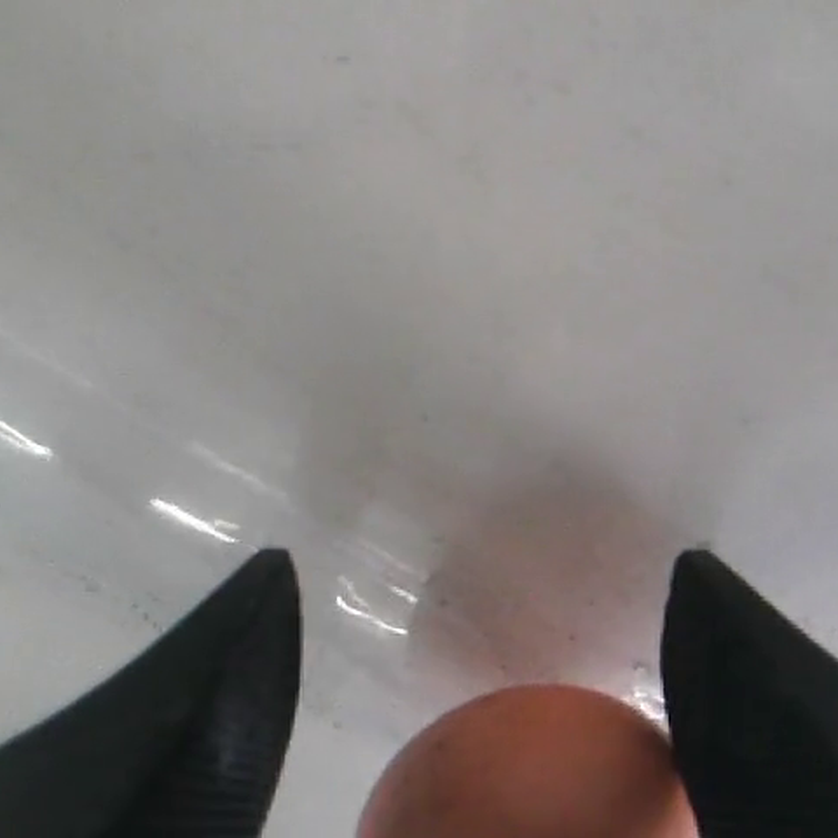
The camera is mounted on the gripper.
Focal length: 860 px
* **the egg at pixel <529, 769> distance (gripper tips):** 2.1 centimetres
